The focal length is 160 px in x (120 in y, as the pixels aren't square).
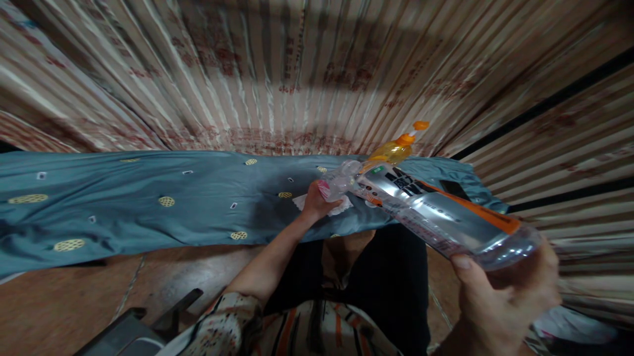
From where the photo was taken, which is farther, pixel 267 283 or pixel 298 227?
pixel 298 227

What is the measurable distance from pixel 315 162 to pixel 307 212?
0.299m

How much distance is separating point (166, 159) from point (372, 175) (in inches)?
22.96

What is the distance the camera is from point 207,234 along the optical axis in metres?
0.366

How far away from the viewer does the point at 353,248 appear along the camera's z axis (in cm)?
80.6

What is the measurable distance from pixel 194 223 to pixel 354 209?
0.410 meters

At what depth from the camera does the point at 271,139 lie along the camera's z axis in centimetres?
107.0

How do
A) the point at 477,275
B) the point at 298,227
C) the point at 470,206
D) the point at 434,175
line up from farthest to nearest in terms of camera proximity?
the point at 434,175, the point at 298,227, the point at 470,206, the point at 477,275

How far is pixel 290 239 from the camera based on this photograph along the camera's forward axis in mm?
310

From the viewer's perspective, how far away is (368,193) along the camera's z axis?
229 millimetres

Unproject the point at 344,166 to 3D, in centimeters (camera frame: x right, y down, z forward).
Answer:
(6.0, -3.8, 28.8)

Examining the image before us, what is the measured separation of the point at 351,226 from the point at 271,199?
24.4 centimetres

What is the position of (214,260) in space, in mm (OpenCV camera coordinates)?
(-427, 457, 696)

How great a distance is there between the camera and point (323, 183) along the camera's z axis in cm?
35.6

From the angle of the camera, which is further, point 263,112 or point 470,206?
point 263,112

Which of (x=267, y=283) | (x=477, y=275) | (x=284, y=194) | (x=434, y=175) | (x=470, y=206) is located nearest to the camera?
(x=477, y=275)

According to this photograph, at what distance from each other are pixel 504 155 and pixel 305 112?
3.804ft

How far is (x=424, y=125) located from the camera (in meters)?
0.342

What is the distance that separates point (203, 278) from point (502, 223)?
932 mm

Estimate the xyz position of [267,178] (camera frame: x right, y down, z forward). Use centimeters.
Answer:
(-14.1, -1.4, 49.8)

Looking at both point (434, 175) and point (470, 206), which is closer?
point (470, 206)

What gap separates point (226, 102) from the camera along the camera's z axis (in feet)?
2.675

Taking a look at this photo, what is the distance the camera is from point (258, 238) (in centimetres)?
38.0
